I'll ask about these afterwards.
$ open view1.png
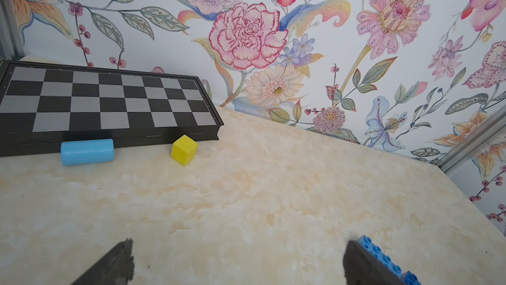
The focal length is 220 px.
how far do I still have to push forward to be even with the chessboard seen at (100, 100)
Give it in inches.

around 10.2 in

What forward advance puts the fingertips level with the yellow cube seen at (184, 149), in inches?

around 8.8 in

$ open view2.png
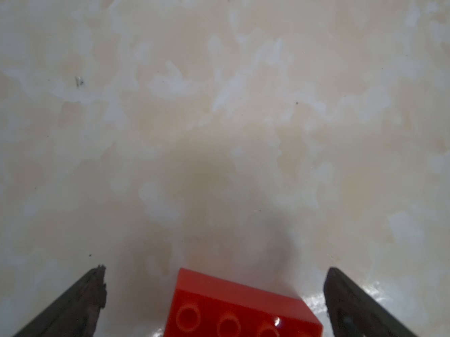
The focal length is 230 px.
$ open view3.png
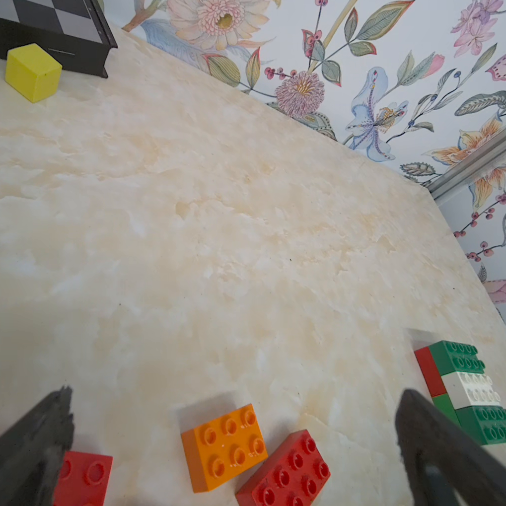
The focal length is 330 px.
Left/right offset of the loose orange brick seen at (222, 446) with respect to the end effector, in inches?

left: 0.3 in

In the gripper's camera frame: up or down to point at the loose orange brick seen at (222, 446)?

down

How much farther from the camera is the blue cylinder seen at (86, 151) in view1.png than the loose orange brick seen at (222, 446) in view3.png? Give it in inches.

2.9 in

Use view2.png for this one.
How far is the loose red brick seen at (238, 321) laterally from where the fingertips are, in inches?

right: 0.3 in

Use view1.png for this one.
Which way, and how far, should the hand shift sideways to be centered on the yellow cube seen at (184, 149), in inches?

left: 3.3 in

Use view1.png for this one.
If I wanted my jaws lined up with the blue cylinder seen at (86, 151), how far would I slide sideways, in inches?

left: 7.7 in

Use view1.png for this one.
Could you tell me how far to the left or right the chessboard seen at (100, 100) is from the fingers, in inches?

left: 8.5 in

